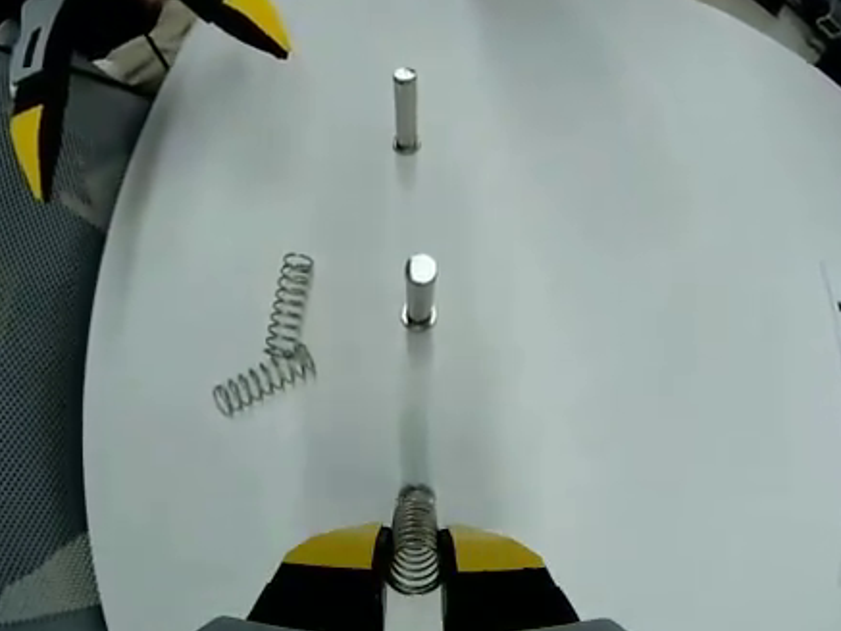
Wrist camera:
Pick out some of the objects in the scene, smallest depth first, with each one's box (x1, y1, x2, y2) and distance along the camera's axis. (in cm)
silver metal peg: [393, 67, 420, 154], 16.7 cm
silver metal peg: [400, 254, 439, 331], 17.4 cm

